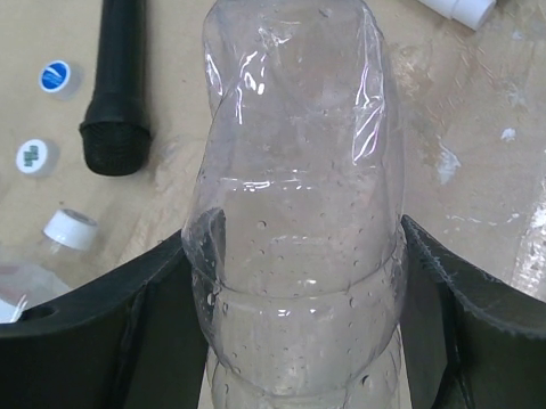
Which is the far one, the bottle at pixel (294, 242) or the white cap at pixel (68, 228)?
The white cap is more distant.
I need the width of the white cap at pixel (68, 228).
Probably around 2.9 cm.
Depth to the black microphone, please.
31.4 cm from the camera.
